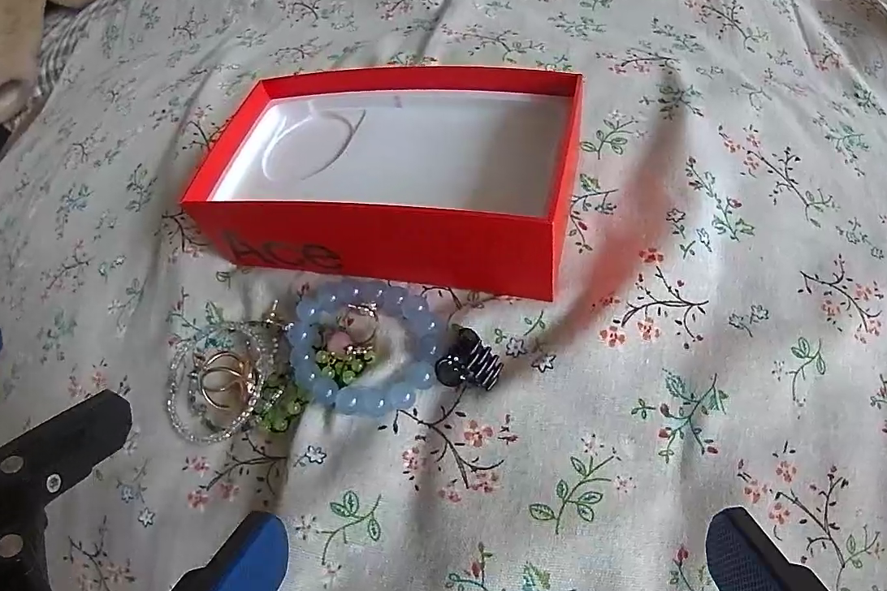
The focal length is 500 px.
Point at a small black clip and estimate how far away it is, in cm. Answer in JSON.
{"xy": [473, 364], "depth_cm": 19.8}
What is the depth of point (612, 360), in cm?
20.7
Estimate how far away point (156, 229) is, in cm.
24.9
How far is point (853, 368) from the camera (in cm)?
20.4
